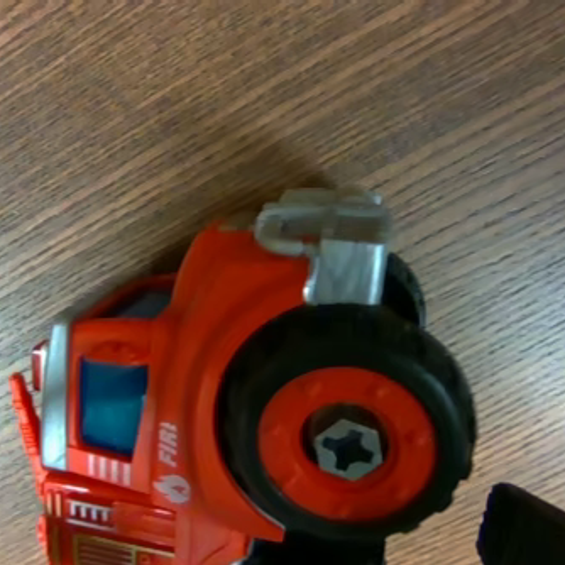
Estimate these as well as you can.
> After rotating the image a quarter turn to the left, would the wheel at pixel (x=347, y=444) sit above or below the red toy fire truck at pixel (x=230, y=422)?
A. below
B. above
B. above
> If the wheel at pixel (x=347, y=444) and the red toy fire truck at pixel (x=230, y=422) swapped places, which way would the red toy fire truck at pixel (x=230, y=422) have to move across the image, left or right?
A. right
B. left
A. right
